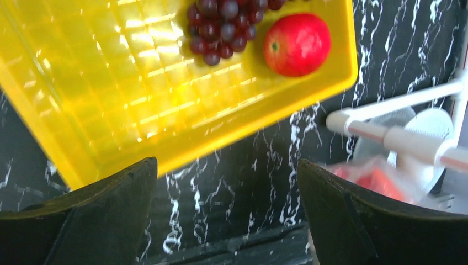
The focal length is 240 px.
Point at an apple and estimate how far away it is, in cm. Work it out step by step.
Pixel: (297, 44)
Edges: (263, 45), (331, 45)
Size in the image = 331 - 263 = 68 px
Real size ~ 8.1 cm
Distance from the camera = focal length * real size / size in the image = 240 * 8.1 / 68 = 28.6 cm
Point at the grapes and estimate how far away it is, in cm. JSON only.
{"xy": [221, 24], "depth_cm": 25.7}
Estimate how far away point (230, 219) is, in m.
0.388
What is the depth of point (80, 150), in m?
0.249
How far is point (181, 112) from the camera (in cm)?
30.6
